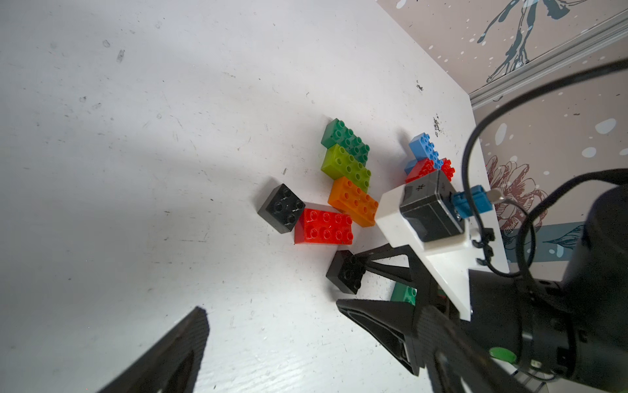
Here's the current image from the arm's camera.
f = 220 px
**Question:** how far to the dark green brick at (345, 136) from the fingertips
**Answer:** ~22.2 centimeters.

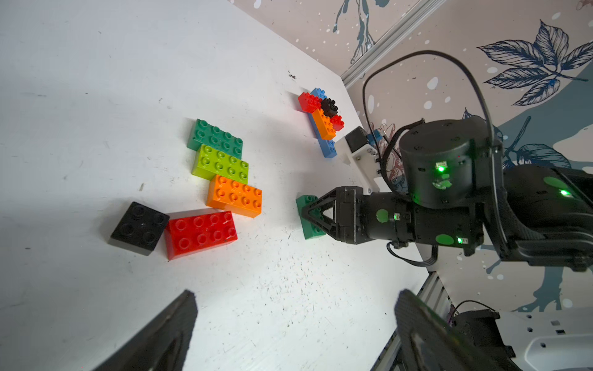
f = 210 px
**Question:** how far to the dark green oblong brick at (216, 136) from the fingertips
**Answer:** ~21.9 centimeters.

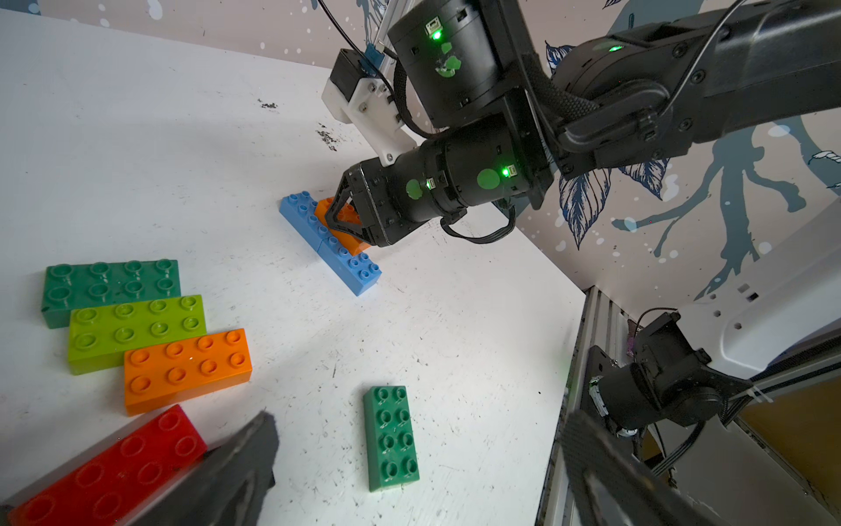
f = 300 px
**Question:** how far to the loose dark green brick at (392, 440) from the fingertips
**Answer:** ~14.6 centimeters.

